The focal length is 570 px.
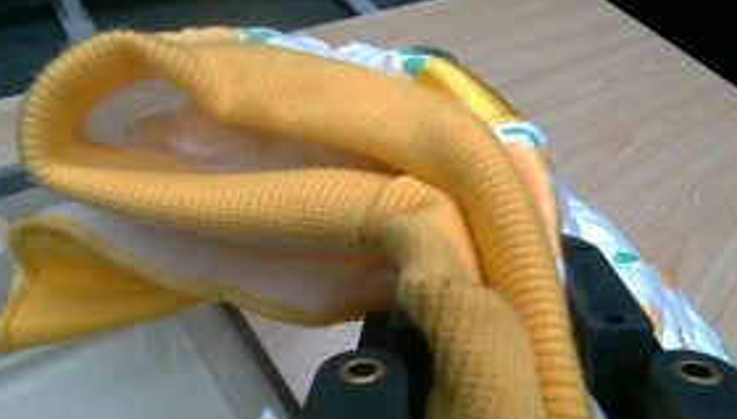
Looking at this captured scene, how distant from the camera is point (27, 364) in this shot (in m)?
0.274

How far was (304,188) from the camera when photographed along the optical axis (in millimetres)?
94

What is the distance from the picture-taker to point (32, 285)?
0.437ft

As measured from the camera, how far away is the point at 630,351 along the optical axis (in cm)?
7.5

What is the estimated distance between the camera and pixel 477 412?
6.9 cm

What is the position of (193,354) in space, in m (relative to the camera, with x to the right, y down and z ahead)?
(-0.084, 0.070, 0.284)

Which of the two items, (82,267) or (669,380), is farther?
(82,267)

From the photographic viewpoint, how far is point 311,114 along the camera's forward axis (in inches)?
3.83

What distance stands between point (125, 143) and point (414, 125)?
0.173 feet

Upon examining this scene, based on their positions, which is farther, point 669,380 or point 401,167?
point 401,167

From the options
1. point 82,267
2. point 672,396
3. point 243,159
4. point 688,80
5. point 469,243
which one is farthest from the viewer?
point 688,80

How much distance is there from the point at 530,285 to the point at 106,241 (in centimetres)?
8.0

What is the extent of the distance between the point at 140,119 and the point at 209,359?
201mm

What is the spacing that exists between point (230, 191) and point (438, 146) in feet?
0.112

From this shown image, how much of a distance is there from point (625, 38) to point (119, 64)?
55.0 centimetres

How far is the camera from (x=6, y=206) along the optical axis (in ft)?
0.813

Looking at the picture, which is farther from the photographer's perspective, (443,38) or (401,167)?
(443,38)

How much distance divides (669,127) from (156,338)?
0.411 metres

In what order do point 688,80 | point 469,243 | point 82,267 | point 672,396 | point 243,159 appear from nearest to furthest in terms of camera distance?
point 672,396
point 469,243
point 243,159
point 82,267
point 688,80

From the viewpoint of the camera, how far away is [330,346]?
0.298 metres

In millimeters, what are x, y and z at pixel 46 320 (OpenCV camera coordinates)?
(-70, 25, 133)

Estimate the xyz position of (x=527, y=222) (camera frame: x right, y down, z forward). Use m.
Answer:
(0.024, 0.002, 0.083)

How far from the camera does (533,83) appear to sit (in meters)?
0.477
